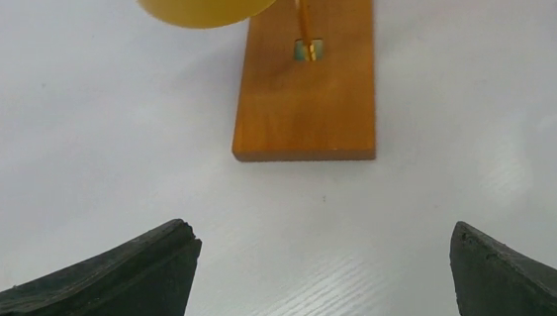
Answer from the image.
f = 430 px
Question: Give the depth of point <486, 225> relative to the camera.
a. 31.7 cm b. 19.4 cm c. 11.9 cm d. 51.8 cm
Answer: a

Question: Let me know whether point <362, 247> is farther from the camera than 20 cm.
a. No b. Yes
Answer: b

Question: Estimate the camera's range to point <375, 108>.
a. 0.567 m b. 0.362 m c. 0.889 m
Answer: b

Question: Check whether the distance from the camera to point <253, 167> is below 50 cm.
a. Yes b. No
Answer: a

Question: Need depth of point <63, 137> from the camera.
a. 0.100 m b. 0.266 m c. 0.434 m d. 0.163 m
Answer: c

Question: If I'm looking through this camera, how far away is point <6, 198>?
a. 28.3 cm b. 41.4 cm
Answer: b

